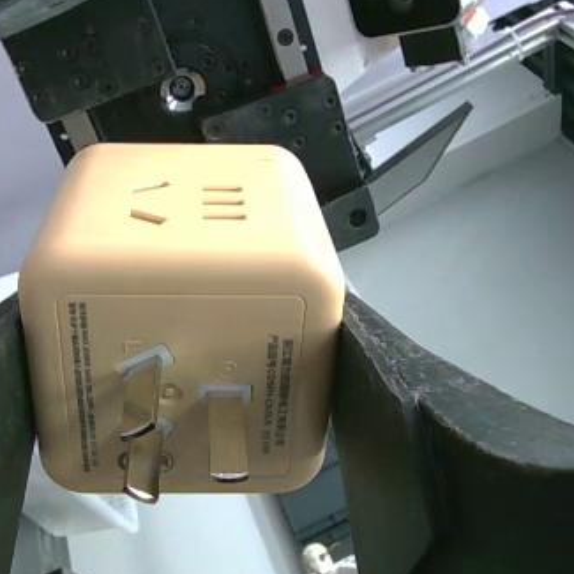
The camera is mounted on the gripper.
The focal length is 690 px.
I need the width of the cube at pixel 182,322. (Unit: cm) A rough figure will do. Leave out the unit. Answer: 6
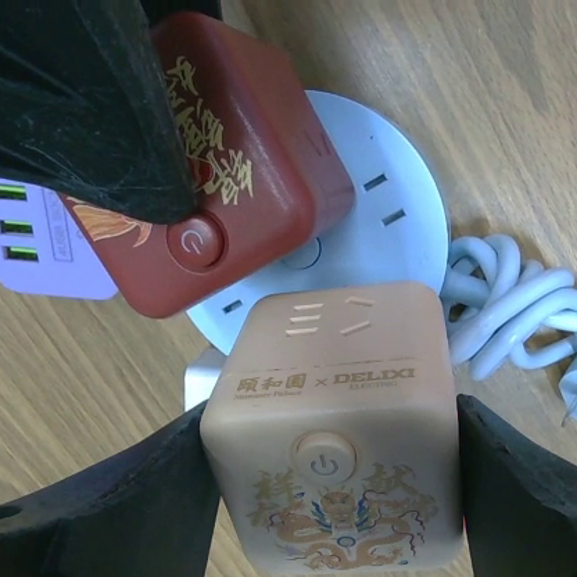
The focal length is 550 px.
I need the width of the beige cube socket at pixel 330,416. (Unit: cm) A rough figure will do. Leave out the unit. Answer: 5
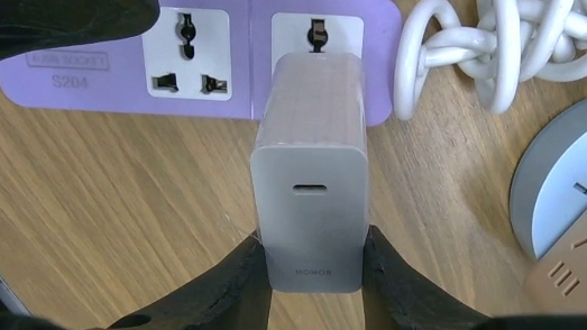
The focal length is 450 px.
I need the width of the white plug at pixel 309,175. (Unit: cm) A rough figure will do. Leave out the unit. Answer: 3
